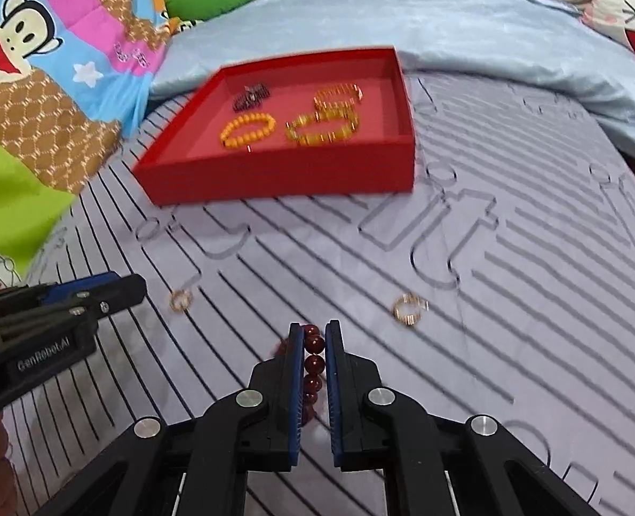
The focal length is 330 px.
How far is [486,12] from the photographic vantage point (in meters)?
0.54

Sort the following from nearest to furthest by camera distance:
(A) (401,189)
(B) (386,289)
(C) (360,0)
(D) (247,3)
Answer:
(B) (386,289)
(A) (401,189)
(C) (360,0)
(D) (247,3)

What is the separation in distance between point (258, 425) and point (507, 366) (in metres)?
0.15

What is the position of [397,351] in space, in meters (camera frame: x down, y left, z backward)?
(0.053, -0.045, -0.178)

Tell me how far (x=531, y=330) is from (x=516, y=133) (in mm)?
221

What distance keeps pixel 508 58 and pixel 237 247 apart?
1.439ft

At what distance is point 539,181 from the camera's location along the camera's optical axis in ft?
0.78

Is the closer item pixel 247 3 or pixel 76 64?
pixel 76 64

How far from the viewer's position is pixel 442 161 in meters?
0.27

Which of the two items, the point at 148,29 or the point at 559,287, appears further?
the point at 148,29

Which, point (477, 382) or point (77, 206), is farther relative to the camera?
point (77, 206)

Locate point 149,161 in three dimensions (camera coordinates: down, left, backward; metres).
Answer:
(-0.092, 0.161, -0.279)

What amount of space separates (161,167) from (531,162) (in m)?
0.33

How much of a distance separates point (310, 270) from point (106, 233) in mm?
225

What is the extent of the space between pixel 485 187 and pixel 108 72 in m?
0.64

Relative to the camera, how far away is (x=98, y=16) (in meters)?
0.44

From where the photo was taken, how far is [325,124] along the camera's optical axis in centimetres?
33.1

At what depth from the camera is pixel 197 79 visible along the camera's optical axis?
44.9cm

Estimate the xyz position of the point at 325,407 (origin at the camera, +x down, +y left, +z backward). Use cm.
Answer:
(8.1, -0.4, -16.6)

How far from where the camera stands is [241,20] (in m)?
0.66

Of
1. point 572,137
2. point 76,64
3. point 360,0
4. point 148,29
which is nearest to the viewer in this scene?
point 572,137

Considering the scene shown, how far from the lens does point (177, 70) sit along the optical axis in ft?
1.55

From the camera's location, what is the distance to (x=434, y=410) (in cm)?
15.4
